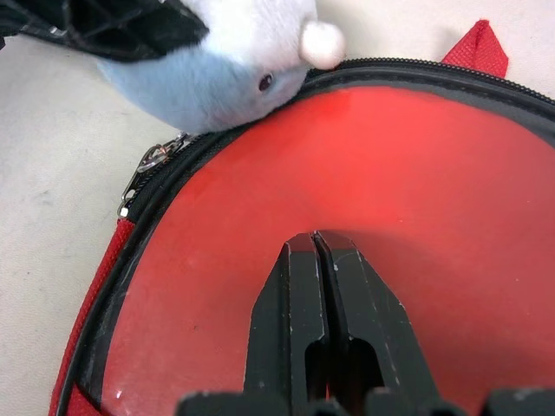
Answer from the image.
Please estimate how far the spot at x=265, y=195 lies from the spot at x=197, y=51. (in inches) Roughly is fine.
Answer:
2
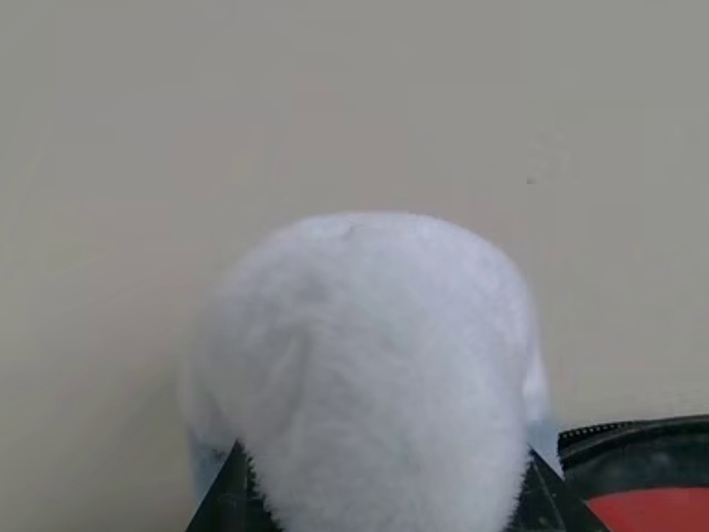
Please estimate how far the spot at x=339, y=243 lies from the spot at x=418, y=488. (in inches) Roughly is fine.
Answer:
1
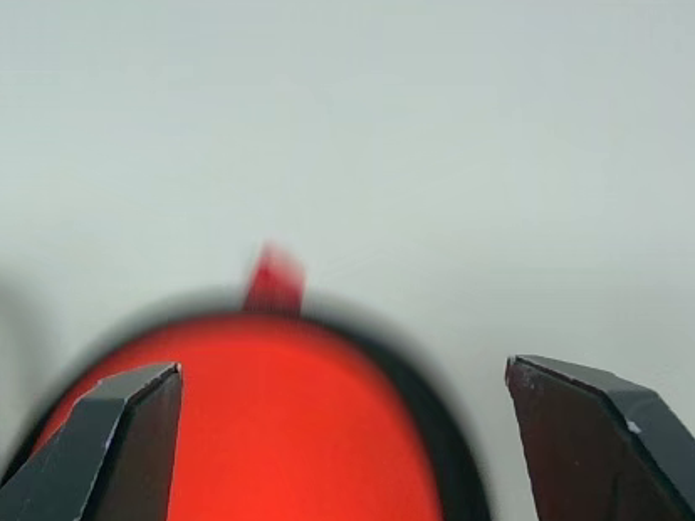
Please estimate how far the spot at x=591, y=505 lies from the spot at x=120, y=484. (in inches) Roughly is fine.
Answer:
2
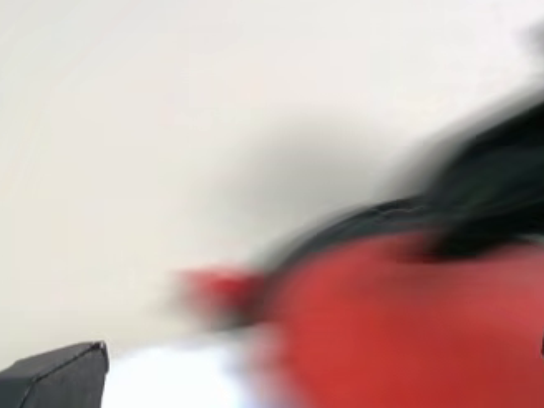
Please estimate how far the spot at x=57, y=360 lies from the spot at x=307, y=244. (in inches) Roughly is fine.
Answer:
6
